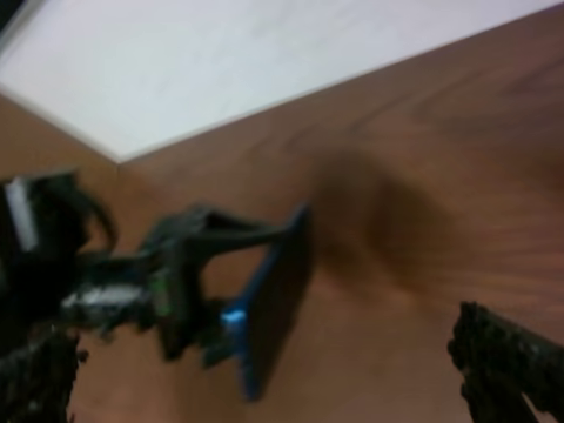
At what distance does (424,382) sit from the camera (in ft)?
1.179

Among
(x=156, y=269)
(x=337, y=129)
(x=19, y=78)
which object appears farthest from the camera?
(x=19, y=78)

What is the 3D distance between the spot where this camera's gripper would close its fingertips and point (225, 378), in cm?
43.7

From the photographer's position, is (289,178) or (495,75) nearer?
(495,75)

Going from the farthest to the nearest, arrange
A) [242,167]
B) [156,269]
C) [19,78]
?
[19,78], [242,167], [156,269]

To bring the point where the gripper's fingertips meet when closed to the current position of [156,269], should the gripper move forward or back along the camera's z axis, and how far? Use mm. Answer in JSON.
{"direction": "forward", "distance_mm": 155}

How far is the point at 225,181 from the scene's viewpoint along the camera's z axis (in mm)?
676

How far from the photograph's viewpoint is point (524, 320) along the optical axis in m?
0.339

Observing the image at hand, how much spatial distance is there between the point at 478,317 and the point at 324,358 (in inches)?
14.34

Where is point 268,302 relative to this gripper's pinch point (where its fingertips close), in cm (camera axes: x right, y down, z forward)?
(-0.1, 2.9, 17.1)

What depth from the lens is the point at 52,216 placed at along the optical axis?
25.9 cm

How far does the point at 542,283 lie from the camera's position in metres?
0.344

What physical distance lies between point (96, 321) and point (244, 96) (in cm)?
50.4

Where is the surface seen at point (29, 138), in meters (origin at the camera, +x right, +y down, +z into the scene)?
(-0.581, -0.170, 0.826)

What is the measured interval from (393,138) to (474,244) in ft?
0.585

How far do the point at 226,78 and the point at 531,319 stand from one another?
21.03 inches

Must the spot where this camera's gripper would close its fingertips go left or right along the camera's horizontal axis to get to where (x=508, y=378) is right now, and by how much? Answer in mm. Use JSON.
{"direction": "right", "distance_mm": 50}

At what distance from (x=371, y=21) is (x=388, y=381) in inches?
17.03

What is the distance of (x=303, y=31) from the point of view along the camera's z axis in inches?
21.03

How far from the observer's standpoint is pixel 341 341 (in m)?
0.423

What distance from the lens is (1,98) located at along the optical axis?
78.3cm

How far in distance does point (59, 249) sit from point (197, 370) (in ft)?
1.063

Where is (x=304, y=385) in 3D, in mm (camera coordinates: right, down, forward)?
(24, 192, 422)

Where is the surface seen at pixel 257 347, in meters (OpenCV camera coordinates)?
(-0.016, 0.088, 0.247)

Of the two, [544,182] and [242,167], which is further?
[242,167]

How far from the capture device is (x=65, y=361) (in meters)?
0.088

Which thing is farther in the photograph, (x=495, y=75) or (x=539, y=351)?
(x=495, y=75)
